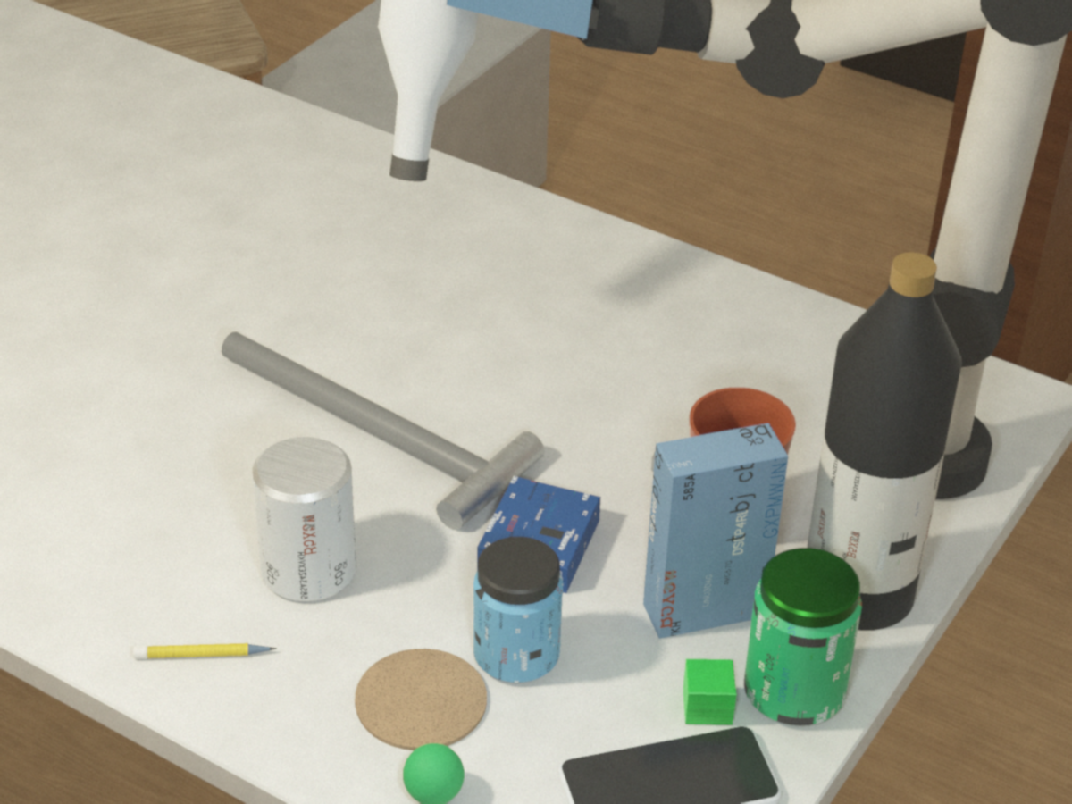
the block at pixel (x=709, y=691) width (m): 0.04
distance between the coaster at pixel (x=420, y=699) and the pen at pixel (x=197, y=650) (m): 0.17
depth reading for the coaster (m): 1.48
the coaster measured width (m): 0.10
